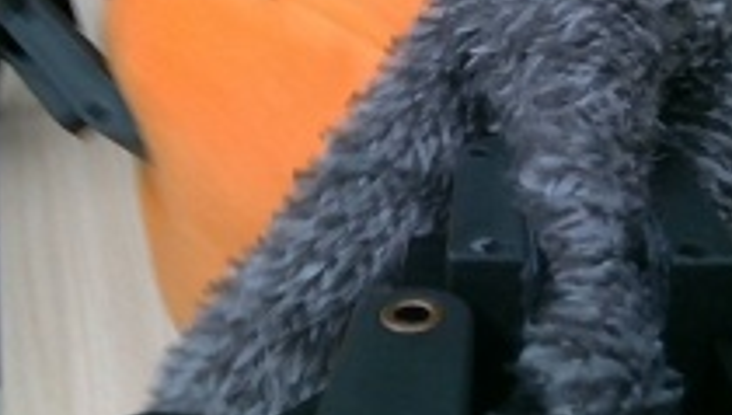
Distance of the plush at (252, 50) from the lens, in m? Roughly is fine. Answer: 0.13 m.
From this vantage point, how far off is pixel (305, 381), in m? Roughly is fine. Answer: 0.09 m.
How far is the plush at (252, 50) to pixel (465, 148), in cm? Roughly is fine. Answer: 6 cm.
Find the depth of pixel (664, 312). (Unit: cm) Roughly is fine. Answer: 7 cm.
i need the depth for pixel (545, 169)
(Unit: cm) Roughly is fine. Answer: 8 cm.
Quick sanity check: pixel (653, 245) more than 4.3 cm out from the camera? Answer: Yes.
